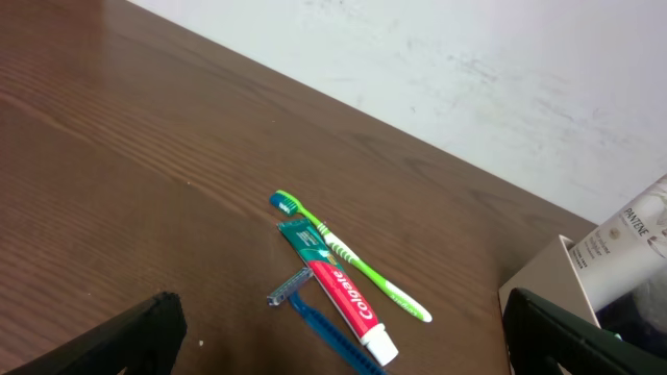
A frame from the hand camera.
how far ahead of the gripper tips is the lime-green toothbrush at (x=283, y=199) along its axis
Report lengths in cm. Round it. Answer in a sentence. For the fingertips to be even with the lime-green toothbrush at (x=283, y=199), the arm must advance 23 centimetres.
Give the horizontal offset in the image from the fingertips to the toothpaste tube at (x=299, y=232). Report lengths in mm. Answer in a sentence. Measured sideways from the fingers, the position of the toothpaste tube at (x=299, y=232) is 33 millimetres left.
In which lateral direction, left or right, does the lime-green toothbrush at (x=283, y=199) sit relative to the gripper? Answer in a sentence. The lime-green toothbrush at (x=283, y=199) is positioned to the gripper's left.
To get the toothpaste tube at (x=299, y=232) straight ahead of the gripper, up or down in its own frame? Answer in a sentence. For pointing at the toothpaste tube at (x=299, y=232), the required vertical shift in the tool frame is down.
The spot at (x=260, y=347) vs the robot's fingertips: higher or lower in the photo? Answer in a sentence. The spot at (x=260, y=347) is lower in the photo.
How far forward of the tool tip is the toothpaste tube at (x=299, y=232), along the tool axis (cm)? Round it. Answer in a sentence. To be level with the toothpaste tube at (x=299, y=232), the gripper must still advance 19 centimetres.
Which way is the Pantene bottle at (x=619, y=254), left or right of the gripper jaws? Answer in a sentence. From the hand's current position, the Pantene bottle at (x=619, y=254) is to the right.
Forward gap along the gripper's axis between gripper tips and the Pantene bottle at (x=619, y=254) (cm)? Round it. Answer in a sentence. Looking down the gripper's axis, the fingertips are behind the Pantene bottle at (x=619, y=254) by 13 centimetres.
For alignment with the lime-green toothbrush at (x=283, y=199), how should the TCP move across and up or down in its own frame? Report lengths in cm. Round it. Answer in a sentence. Aligning the claw with the lime-green toothbrush at (x=283, y=199) in gripper coordinates takes 5 centimetres left and 9 centimetres down.
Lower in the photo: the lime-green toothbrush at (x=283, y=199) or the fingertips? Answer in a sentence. In the photo, the fingertips appear lower than the lime-green toothbrush at (x=283, y=199).
